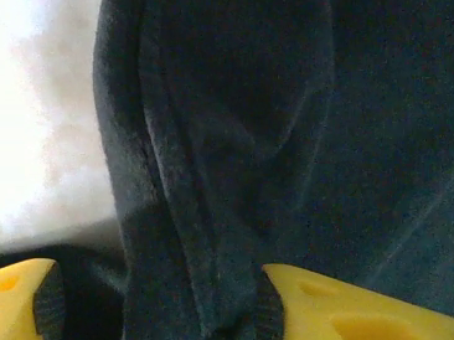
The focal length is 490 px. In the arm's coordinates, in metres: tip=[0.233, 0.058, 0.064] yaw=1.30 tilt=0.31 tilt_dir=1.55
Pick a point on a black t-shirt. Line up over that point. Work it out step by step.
Black t-shirt: at (325, 53)
Spot straight below the gripper: (102, 157)
Offset right in the picture ≈ 0.059 m
Offset up in the picture ≈ 0.031 m
Picture right, in the arm's axes = (cos(yaw), sin(yaw)) = (cos(1.30), sin(1.30)) = (0.267, 0.964)
Picture up, in the arm's axes = (-sin(yaw), cos(yaw)) = (-0.964, 0.267)
Move = offset right × picture right + offset up × picture up = 0.059 × (0.267, 0.964) + 0.031 × (-0.964, 0.267) = (-0.014, 0.065) m
Goal = tip + move = (0.233, 0.058) + (-0.014, 0.065) = (0.219, 0.123) m
Distance to move = √((-0.014)² + 0.065²) = 0.066 m
Lined up to begin with (within 0.02 m)? 0.066 ≥ 0.02, so no
